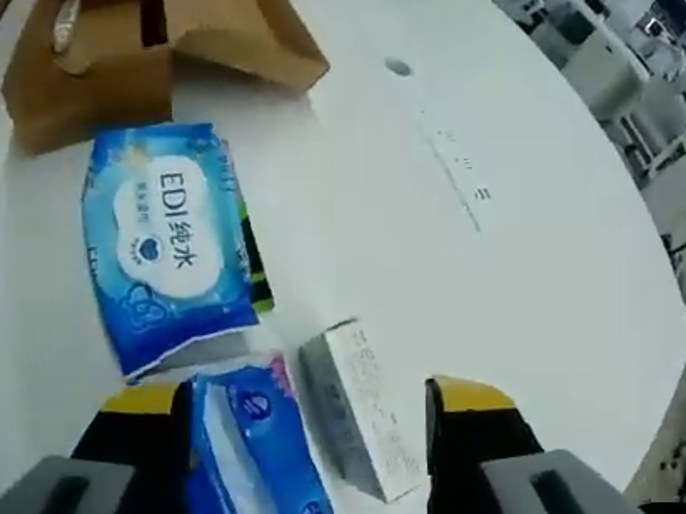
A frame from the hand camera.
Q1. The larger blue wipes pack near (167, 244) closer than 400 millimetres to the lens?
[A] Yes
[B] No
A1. A

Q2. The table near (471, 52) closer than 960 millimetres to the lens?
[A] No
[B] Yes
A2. B

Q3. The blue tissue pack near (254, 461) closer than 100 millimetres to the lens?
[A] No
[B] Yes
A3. A

